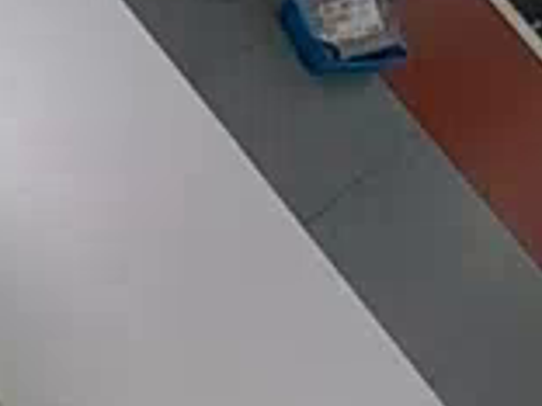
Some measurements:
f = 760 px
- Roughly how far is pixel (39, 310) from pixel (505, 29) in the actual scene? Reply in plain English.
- About 8.6 feet, straight-line.
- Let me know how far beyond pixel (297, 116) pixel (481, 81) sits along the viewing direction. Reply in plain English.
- That's about 2.0 feet.
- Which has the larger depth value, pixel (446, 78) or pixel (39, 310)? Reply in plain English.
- Pixel (446, 78) sits farther back.
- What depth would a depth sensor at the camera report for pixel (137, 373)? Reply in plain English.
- Its depth is about 1.0 feet.
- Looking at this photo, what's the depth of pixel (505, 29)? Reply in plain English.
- Maybe 8.9 feet.
